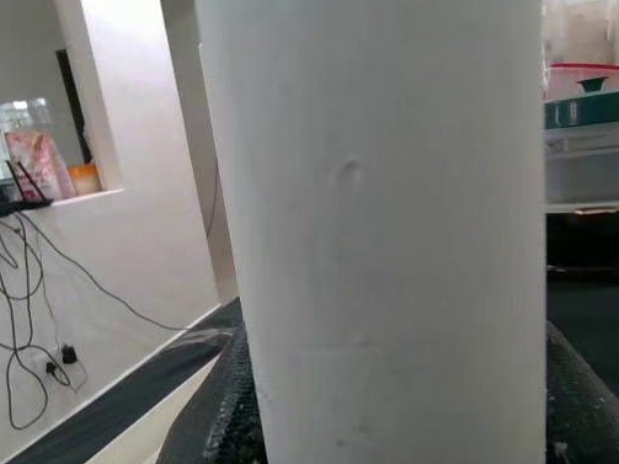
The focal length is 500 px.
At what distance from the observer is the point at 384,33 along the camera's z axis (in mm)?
55

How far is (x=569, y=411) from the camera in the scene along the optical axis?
0.063 meters

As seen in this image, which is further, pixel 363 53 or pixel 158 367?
pixel 158 367

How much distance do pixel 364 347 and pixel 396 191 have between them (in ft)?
0.060

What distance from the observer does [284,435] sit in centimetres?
5.8

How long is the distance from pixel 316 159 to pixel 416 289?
0.019 m

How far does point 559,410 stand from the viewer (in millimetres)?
63

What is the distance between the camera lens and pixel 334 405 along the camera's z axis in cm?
5.6

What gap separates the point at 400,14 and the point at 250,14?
0.017 meters

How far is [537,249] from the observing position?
0.203 feet

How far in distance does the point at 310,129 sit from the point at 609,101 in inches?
39.37

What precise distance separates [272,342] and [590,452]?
0.041 m

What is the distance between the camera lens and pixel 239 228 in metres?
0.063

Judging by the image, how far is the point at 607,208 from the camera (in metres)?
0.900

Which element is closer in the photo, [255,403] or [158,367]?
[255,403]

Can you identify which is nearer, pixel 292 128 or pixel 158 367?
pixel 292 128

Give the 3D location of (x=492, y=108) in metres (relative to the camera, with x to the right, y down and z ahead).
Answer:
(0.021, -0.014, 0.057)

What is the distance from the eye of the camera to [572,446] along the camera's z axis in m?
0.058

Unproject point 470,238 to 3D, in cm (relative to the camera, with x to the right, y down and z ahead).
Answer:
(1.9, 0.1, 5.8)

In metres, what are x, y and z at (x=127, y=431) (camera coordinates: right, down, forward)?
(-0.170, 0.187, 0.470)

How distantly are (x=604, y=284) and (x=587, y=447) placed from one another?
0.758 meters
